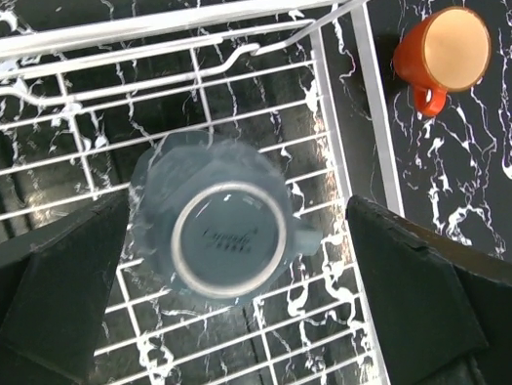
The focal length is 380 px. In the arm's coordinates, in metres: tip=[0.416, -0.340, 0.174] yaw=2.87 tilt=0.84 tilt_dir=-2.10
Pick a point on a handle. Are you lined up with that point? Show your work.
Handle: at (430, 108)
Where the gripper would land, going straight down: (237, 202)
Gap right in the picture ≈ 0.185 m
Gap up in the picture ≈ 0.047 m
Picture right, in the arm's axes = (cos(yaw), sin(yaw)) = (cos(2.87), sin(2.87)) = (-0.963, 0.268)
Picture up, in the arm's axes = (-sin(yaw), cos(yaw)) = (-0.268, -0.963)
Move = gap right · picture right + gap up · picture up = 0.185 · (-0.963, 0.268) + 0.047 · (-0.268, -0.963) = (-0.191, 0.004) m
Goal = tip + move = (0.416, -0.340) + (-0.191, 0.004) = (0.225, -0.336) m
Length of the move = √((-0.191)² + 0.004²) = 0.191 m
Lined up (within 0.02 m)? 0.191 ≥ 0.02, so no
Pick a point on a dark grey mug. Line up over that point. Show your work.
Dark grey mug: at (216, 228)
Where the gripper would land, going straight down: (237, 202)
Gap right in the picture ≈ -0.008 m
Gap up in the picture ≈ -0.011 m
Picture right, in the arm's axes = (cos(yaw), sin(yaw)) = (cos(2.87), sin(2.87)) = (-0.963, 0.268)
Picture up, in the arm's axes = (-sin(yaw), cos(yaw)) = (-0.268, -0.963)
Move = gap right · picture right + gap up · picture up = -0.008 · (-0.963, 0.268) + (-0.011) · (-0.268, -0.963) = (0.011, 0.008) m
Goal = tip + move = (0.416, -0.340) + (0.011, 0.008) = (0.427, -0.332) m
Length of the move = √(0.011² + 0.008²) = 0.014 m
Lined up already (within 0.02 m)? 0.014 < 0.02, so yes
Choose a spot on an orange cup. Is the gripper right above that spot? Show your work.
Orange cup: at (443, 55)
Where the gripper would land, going straight down: (237, 202)
Gap right in the picture ≈ 0.188 m
Gap up in the picture ≈ 0.089 m
Picture right, in the arm's axes = (cos(yaw), sin(yaw)) = (cos(2.87), sin(2.87)) = (-0.963, 0.268)
Picture up, in the arm's axes = (-sin(yaw), cos(yaw)) = (-0.268, -0.963)
Move = gap right · picture right + gap up · picture up = 0.188 · (-0.963, 0.268) + 0.089 · (-0.268, -0.963) = (-0.205, -0.035) m
Goal = tip + move = (0.416, -0.340) + (-0.205, -0.035) = (0.211, -0.375) m
Length of the move = √((-0.205)² + (-0.035)²) = 0.208 m
Lined up (within 0.02 m)? 0.208 ≥ 0.02, so no
